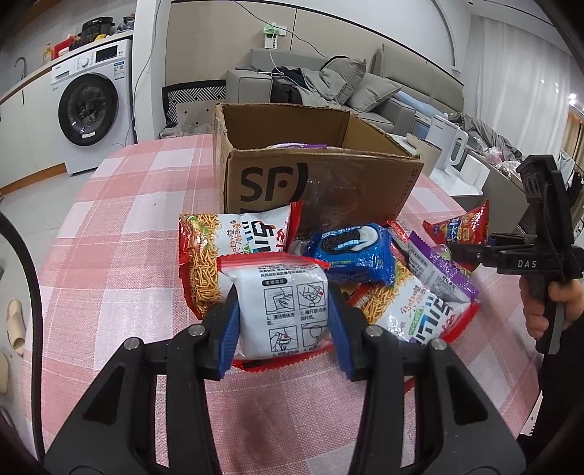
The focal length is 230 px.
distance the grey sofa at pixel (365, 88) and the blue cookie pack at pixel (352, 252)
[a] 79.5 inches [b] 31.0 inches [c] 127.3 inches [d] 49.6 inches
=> [a] 79.5 inches
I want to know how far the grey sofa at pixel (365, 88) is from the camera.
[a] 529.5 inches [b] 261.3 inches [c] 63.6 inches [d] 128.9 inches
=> [c] 63.6 inches
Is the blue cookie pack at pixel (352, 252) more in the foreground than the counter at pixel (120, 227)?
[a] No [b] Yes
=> [b] Yes
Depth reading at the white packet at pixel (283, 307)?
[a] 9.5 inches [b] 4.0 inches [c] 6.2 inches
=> [b] 4.0 inches
